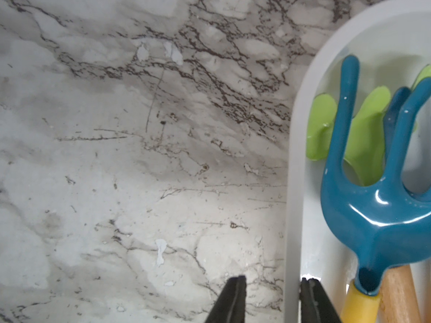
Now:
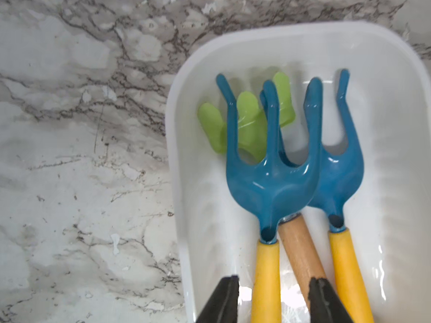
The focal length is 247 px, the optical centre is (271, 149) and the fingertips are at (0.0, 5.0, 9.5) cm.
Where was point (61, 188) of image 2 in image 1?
[97, 171]
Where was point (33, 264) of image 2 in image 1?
[54, 260]
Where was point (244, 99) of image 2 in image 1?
[375, 97]
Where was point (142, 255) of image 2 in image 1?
[192, 271]
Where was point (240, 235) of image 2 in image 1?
[319, 264]
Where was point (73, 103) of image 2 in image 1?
[124, 59]
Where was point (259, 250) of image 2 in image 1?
[353, 298]
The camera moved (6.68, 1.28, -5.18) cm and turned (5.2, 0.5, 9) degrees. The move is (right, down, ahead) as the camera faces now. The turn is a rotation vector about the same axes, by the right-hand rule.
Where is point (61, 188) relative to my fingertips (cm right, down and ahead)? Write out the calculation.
In image 1: (97, 171)
Lens distortion: small
Corrected for the turn = (97, 171) rotated by (-5.2, -0.5, -9) degrees = (98, 222)
Parallax in x = 98 - 61 = 37 px
Pixels from centre = 98 - 271 = -173 px
Depth = (focal length * move right - pixels from centre * move ahead) / parallax = (247 * 6.68 - (-173) * (-5.18)) / 37 = (1649.96 - 896.14) / 37 = 753.82 / 37 = 20.4 cm
Right of the camera ~ -17.4 cm
Down from the camera ~ 3.0 cm
From the fingertips = (right, down, depth) - fingertips = (-17.4, 3.0, 20.4) - (0.0, 5.0, 9.5) = (-17.4, -2.0, 10.9) cm
Between the fingers? no
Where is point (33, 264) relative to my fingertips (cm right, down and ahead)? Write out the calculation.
In image 1: (54, 260)
Lens distortion: small
Corrected for the turn = (54, 260) rotated by (-5.2, -0.5, -9) degrees = (61, 325)
Parallax in y = 325 - 264 = 61 px
Pixels from centre = 325 - 149 = 176 px
Depth = (focal length * move down - pixels from centre * move ahead) / parallax = (247 * 1.28 - 176 * (-5.18)) / 61 = (316.16 - (-911.68)) / 61 = 1227.84 / 61 = 20.1 cm
Right of the camera ~ -19.4 cm
Down from the camera ~ 8.8 cm
From the fingertips = (right, down, depth) - fingertips = (-19.4, 8.8, 20.1) - (0.0, 5.0, 9.5) = (-19.4, 3.8, 10.6) cm
Between the fingers? no
